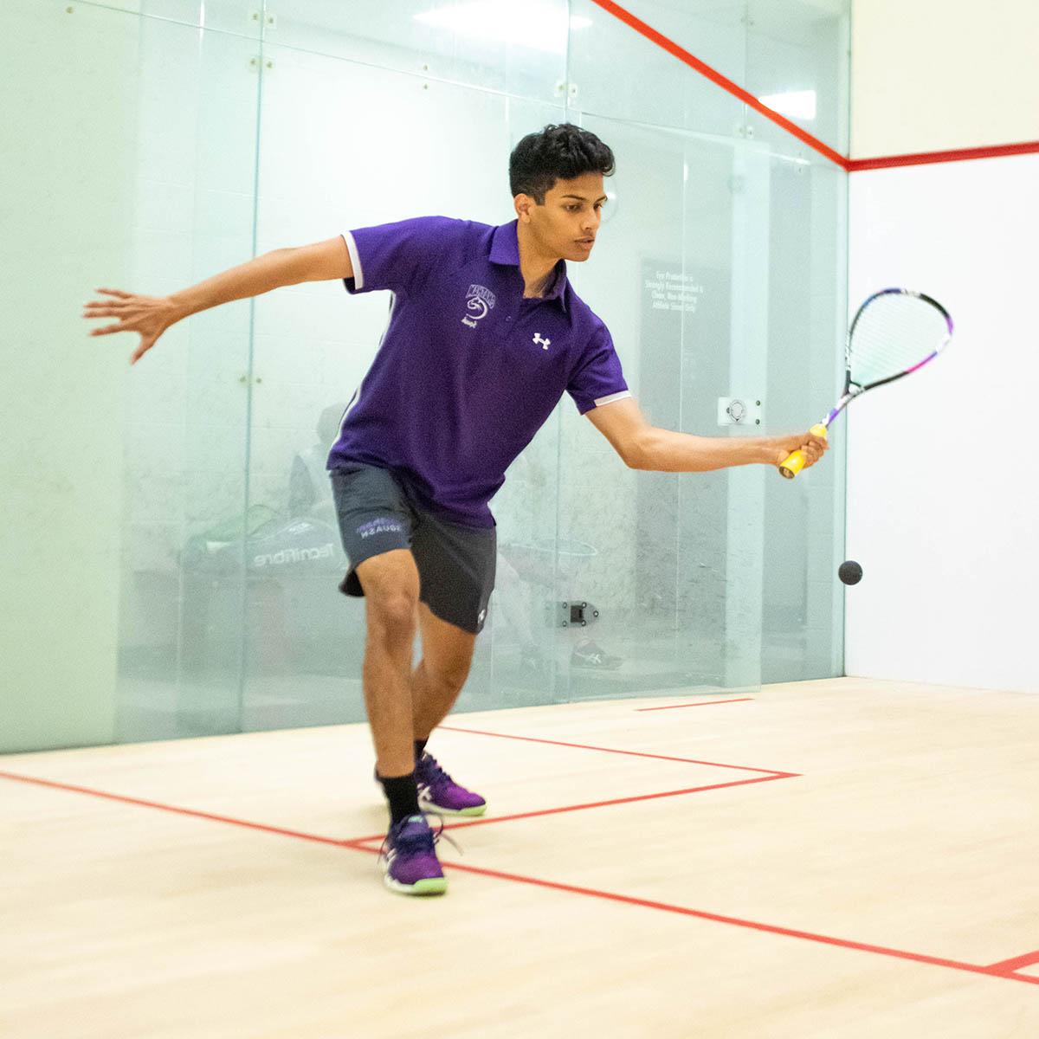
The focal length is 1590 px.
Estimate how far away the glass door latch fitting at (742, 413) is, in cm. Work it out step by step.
Edges: (717, 412), (762, 412)
Physical size ≈ 14.9 cm
Size in the image = 762 - 717 = 45 px
Depth = focal length · physical size / size in the image = 1590 · 14.9 / 45 = 526.5 cm
